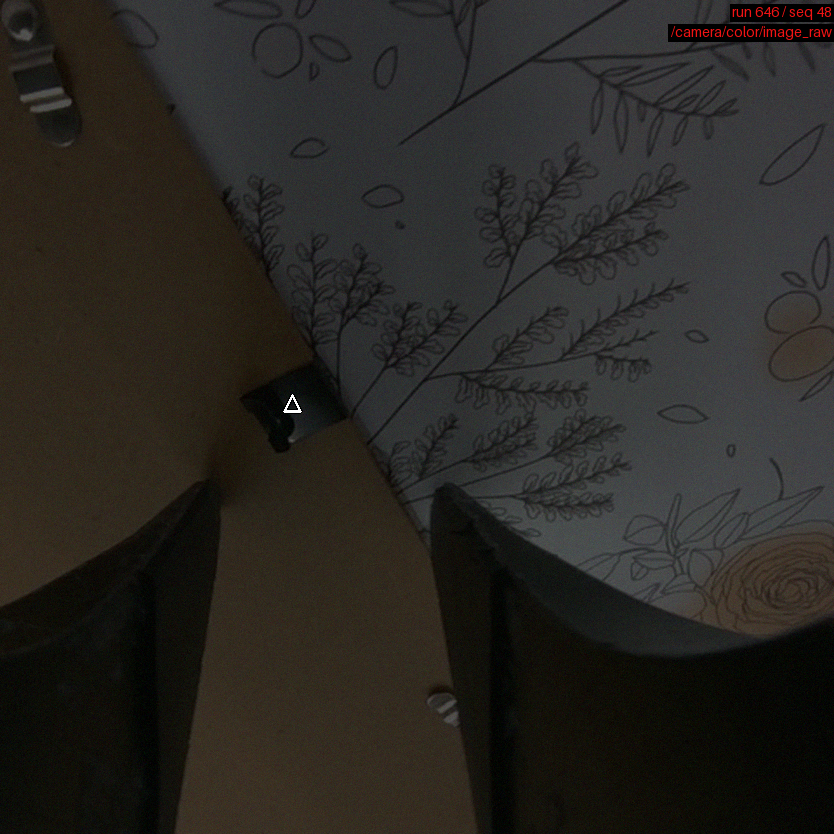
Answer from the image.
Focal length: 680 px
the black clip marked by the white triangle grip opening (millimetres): 17
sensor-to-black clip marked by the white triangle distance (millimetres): 142
